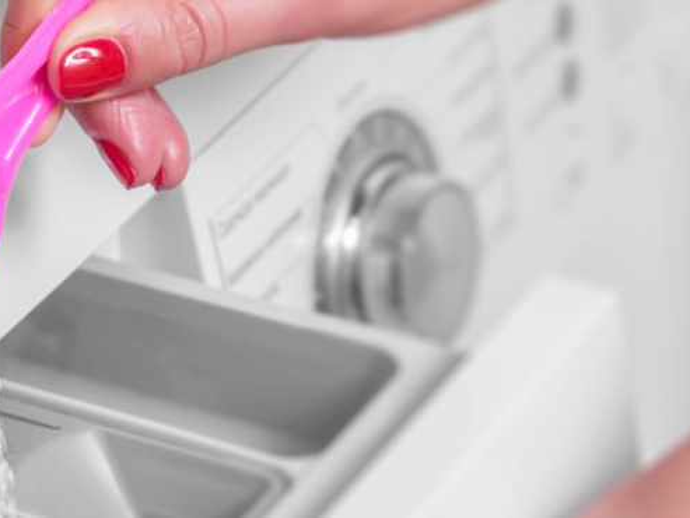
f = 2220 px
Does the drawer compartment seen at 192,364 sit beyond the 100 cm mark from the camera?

no

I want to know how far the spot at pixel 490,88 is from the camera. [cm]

64.7 cm from the camera.

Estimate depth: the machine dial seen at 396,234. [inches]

The depth is 23.4 in.

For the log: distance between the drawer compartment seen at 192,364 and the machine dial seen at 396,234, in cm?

About 10.5 cm apart.

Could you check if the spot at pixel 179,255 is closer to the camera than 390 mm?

no

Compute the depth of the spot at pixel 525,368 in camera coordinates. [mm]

Maybe 508 mm.

